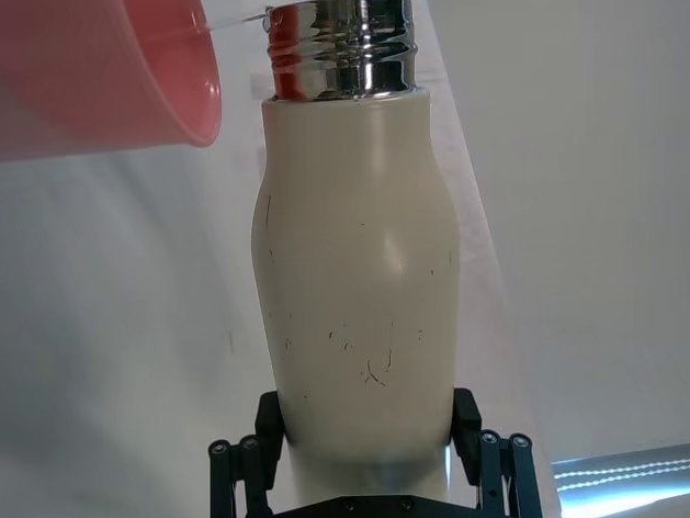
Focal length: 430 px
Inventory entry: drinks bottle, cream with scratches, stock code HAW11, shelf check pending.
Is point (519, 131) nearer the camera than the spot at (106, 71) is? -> No
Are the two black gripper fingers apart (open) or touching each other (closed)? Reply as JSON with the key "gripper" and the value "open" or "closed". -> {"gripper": "open"}
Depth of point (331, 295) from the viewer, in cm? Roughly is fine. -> 12 cm
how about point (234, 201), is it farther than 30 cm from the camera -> Yes
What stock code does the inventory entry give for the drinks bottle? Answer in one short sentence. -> The stock code is HAW11.
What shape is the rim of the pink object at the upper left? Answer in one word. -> Round
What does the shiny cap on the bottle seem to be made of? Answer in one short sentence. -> The cap seems to be made of polished metal.
